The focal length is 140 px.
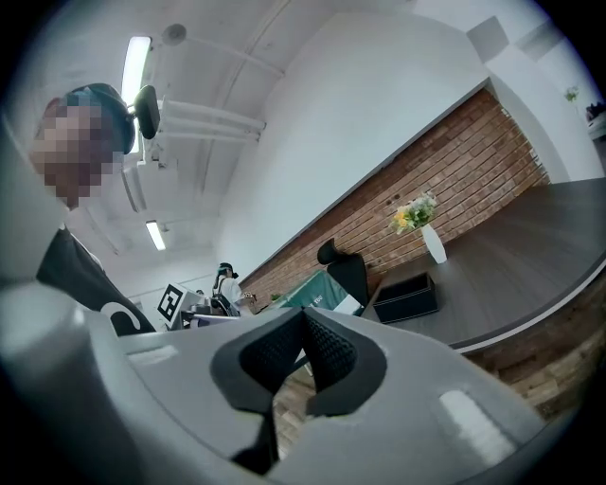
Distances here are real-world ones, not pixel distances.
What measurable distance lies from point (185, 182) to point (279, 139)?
1828mm

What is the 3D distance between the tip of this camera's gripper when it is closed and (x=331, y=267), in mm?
1225

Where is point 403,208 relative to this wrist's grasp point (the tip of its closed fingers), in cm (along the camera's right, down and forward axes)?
(49.1, -20.9, 49.7)

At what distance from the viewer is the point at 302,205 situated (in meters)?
1.28

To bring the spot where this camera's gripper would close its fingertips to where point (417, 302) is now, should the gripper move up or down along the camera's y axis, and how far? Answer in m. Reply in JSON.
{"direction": "down", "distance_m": 0.135}

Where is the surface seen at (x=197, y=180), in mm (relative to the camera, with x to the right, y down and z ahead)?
(-1808, -1031, 1996)

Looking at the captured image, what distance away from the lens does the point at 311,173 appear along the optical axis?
45.21 inches

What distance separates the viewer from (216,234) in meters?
3.52

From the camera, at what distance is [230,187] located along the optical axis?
2325mm

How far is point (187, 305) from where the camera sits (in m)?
0.17

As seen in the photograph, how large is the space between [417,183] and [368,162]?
34.7 centimetres

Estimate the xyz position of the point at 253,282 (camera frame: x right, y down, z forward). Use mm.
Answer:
(-1012, 833, 2711)

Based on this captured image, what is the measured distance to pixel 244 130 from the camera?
1.45 m

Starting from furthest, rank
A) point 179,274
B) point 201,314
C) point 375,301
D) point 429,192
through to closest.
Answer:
point 179,274
point 429,192
point 375,301
point 201,314

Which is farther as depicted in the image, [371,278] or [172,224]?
[172,224]

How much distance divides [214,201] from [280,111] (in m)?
2.19

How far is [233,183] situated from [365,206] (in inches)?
86.02

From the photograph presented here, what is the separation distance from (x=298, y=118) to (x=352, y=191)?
34.25 inches

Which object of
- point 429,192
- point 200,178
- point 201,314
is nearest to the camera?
point 201,314

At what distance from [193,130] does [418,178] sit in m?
2.22

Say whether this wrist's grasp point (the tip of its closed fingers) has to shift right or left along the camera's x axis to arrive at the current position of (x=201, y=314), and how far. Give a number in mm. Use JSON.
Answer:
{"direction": "left", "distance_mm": 159}

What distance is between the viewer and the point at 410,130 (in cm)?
59.5

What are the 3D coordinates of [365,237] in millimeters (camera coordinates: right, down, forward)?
(481, -30, 1076)

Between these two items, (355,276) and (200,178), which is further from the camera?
(200,178)

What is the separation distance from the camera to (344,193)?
1002 mm

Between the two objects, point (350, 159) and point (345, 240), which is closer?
point (350, 159)

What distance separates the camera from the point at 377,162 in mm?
787
